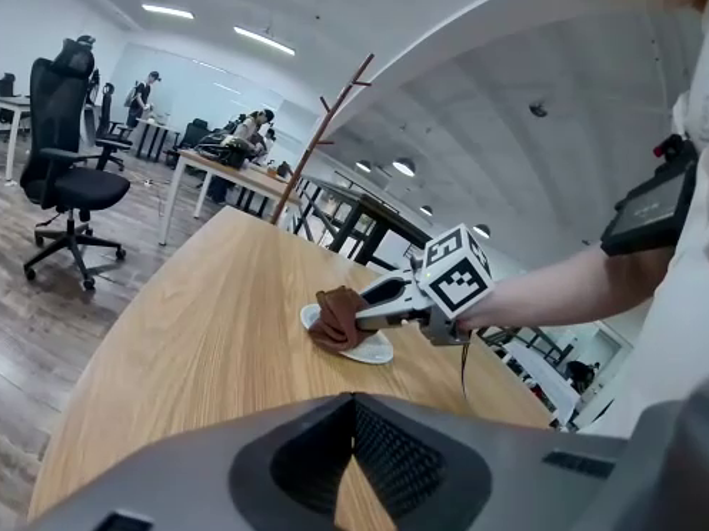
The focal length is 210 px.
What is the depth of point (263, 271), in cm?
40.4
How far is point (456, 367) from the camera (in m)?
0.509
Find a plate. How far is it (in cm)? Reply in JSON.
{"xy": [379, 349], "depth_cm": 36.7}
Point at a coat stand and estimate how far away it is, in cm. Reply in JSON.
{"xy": [330, 113], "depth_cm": 94.5}
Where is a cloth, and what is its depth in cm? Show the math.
Pixel: (335, 319)
Edge pixels: (328, 289), (345, 351)
Size in pixels = sqrt((345 - 328)**2 + (351 - 289)**2) = 64 px
Real size ~ 8.6 cm
Depth = focal length * real size / size in pixels = 210 * 8.6 / 64 = 28.2 cm
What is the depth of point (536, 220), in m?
4.218
